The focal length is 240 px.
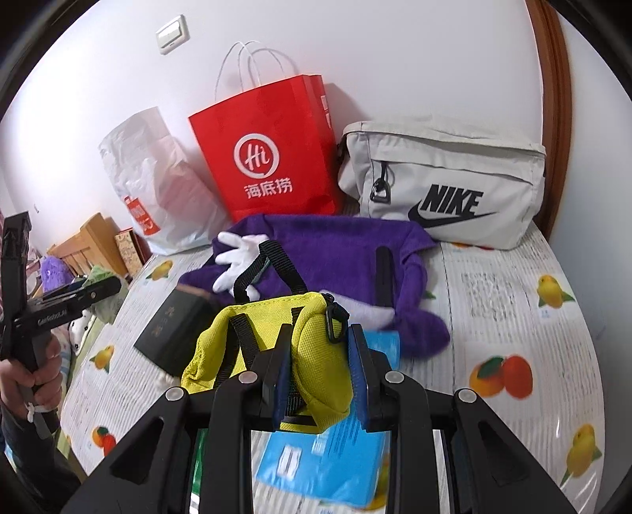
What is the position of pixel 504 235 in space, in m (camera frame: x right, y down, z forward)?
(0.287, -0.053, 0.299)

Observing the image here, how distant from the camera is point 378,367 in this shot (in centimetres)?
8.5

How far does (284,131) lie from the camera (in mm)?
341

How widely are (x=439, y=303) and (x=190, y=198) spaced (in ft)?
1.568

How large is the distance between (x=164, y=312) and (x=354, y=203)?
0.405 meters

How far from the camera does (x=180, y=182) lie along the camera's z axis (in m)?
0.406

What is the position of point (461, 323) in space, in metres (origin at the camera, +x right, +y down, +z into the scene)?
(0.166, 0.064, 0.250)

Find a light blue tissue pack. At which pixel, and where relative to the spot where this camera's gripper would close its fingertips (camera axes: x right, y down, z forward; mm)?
(328, 455), offset (4, 97, 8)

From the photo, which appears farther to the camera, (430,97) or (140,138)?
(430,97)

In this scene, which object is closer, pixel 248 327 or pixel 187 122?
pixel 248 327

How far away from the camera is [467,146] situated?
0.269m

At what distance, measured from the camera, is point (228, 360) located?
0.127 meters

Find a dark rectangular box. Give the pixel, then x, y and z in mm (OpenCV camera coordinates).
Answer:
(174, 328), at (-179, 73, 252)

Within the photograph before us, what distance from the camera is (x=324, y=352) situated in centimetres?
10.9

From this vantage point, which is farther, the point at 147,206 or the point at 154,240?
the point at 154,240

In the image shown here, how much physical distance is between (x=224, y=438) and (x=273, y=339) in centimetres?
7.7

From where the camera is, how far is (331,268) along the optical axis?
14.21 inches

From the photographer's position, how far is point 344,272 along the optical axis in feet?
1.144

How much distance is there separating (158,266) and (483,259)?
2.147 ft
